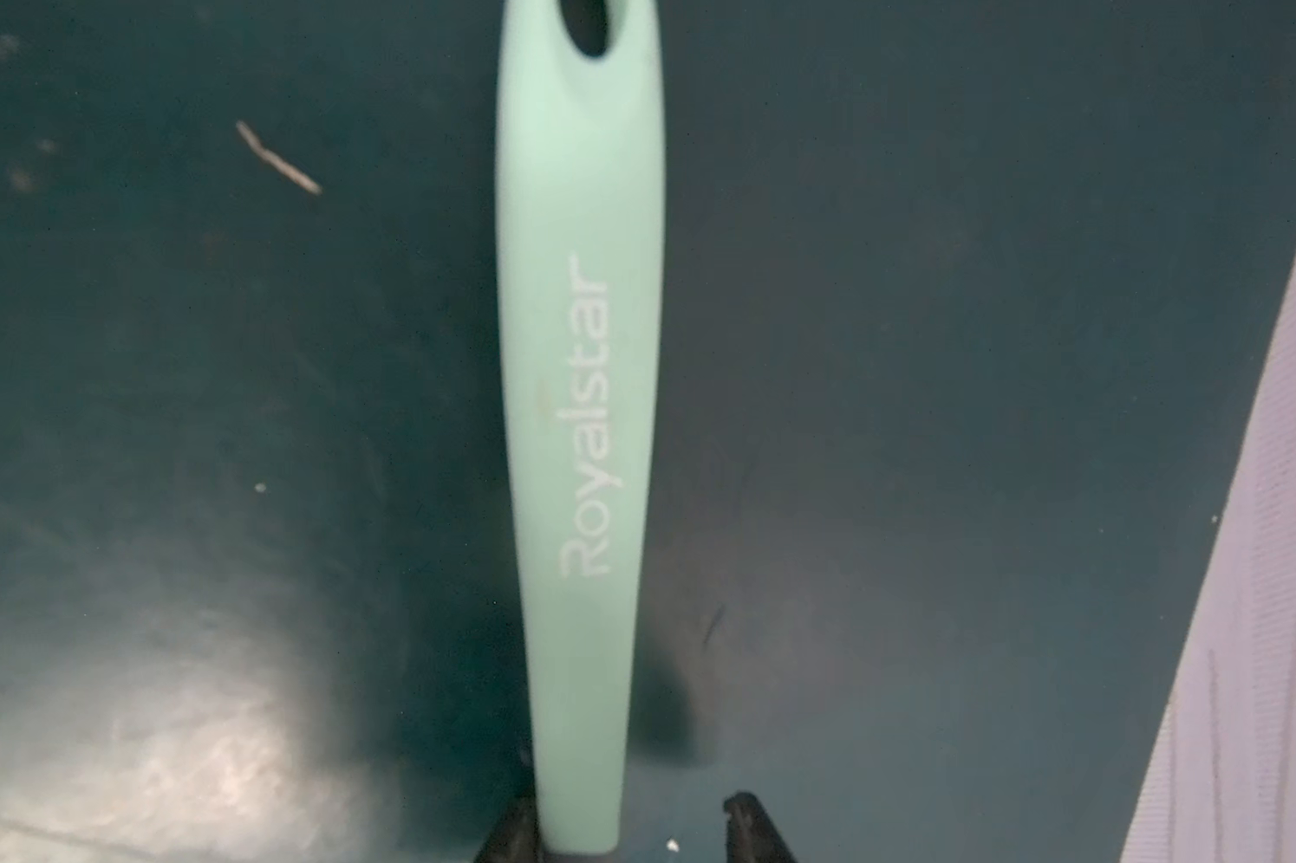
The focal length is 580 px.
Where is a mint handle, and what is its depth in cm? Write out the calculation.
Position in the image: (582, 397)
Opposite edges: (580, 51), (580, 855)
Span in the image = 855 - 51 = 804 px
Physical span: about 9.3 cm
Distance from the camera = focal length * physical span / span in the image = 580 * 9.3 / 804 = 6.7 cm
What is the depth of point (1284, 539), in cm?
14.1
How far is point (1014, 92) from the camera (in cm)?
8.6
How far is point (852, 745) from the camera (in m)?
0.114
